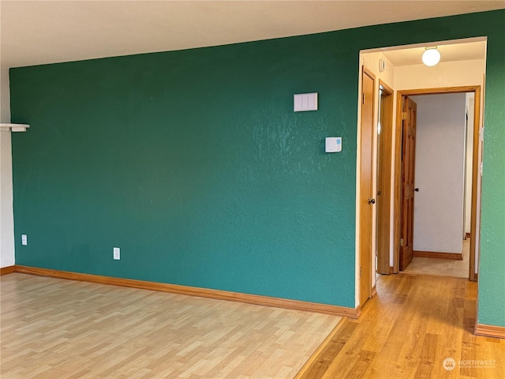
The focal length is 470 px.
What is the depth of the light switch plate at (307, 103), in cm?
368.4
